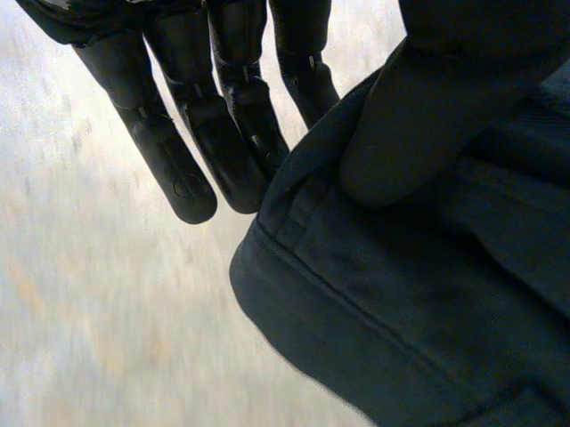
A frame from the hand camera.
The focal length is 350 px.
what depth is the spot at pixel <53, 186> at
I need it in millimeters.
556 millimetres

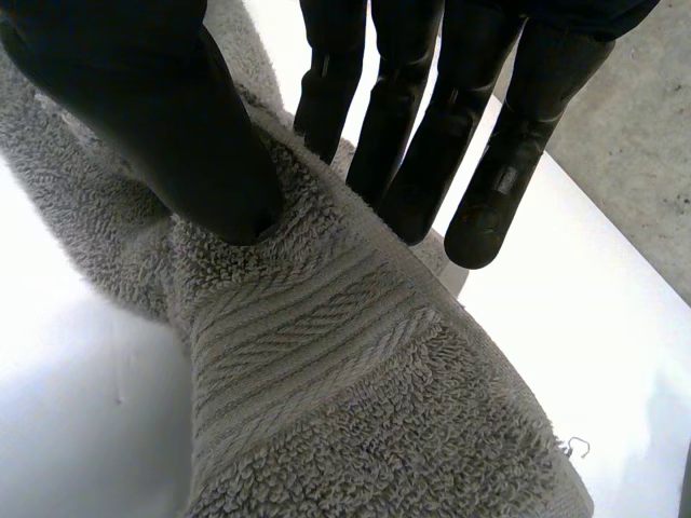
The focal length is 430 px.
what depth is the spot at pixel <530, 253> at
I need it in millimeters.
379 millimetres

